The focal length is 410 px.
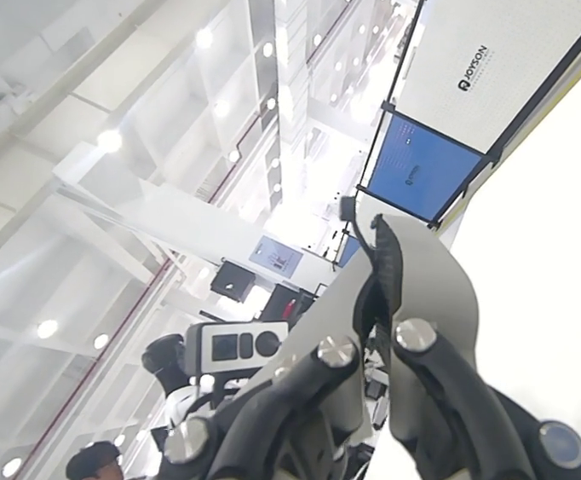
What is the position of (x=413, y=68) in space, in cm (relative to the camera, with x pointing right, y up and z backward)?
(89.9, 121.7, -259.5)

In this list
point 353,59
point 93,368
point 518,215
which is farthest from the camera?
point 93,368

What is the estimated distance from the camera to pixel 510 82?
229.1cm

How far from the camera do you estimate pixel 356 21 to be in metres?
8.153

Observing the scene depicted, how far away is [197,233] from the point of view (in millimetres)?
6397

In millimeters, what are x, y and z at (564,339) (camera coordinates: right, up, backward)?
(196, -71, -233)

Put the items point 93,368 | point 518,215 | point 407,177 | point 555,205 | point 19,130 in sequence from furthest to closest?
point 93,368
point 19,130
point 407,177
point 518,215
point 555,205

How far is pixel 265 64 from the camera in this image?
8413mm

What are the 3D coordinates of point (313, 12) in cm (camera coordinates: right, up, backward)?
(62.6, 475.9, -817.8)

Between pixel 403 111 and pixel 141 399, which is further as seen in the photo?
pixel 141 399

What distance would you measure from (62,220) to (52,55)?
8.354 feet

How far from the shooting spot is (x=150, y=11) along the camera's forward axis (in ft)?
22.243

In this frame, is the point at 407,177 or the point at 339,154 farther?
the point at 339,154

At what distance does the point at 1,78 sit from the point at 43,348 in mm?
4718

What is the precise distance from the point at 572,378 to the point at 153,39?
7508 mm

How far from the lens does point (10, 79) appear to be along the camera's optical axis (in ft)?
21.693

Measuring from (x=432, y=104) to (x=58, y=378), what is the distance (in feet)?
30.148

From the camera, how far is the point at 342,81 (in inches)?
325.26

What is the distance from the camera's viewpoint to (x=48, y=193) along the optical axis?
6.517 metres

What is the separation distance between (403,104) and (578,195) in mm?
2864

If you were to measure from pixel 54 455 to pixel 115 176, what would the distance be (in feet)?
19.226

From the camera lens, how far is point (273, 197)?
8.878 metres
